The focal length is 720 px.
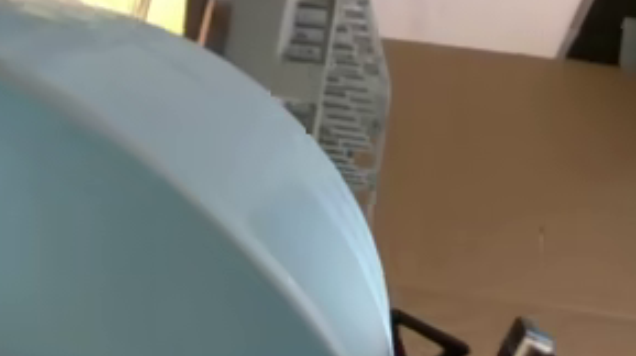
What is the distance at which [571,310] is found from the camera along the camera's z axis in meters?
1.11

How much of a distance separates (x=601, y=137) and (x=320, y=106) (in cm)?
71.2

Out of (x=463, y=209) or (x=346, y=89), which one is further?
(x=463, y=209)

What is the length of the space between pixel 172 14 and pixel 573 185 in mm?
823

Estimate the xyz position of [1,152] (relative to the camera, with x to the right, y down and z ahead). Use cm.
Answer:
(-5.6, -0.5, 13.2)

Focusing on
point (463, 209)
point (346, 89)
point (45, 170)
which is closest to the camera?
point (45, 170)

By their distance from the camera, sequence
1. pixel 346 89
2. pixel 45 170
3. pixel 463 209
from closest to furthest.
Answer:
1. pixel 45 170
2. pixel 346 89
3. pixel 463 209

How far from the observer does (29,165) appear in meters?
0.13

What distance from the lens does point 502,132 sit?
116.2 centimetres

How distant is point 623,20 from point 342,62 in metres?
0.47

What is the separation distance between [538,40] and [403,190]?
0.33 m

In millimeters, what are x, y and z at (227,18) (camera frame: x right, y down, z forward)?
(-76, -137, 621)

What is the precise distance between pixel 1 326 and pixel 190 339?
37 mm

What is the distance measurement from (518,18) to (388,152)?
300 millimetres

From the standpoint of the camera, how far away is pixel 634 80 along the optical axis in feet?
3.78

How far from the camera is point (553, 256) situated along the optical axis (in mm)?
1123

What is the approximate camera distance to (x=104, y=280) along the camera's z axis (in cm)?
14.6

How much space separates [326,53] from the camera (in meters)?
0.61

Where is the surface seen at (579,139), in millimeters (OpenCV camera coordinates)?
(433, -64, 1147)

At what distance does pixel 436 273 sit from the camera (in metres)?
1.14

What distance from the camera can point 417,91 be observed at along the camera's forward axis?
1191 mm

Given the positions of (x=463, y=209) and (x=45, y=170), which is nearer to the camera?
(x=45, y=170)
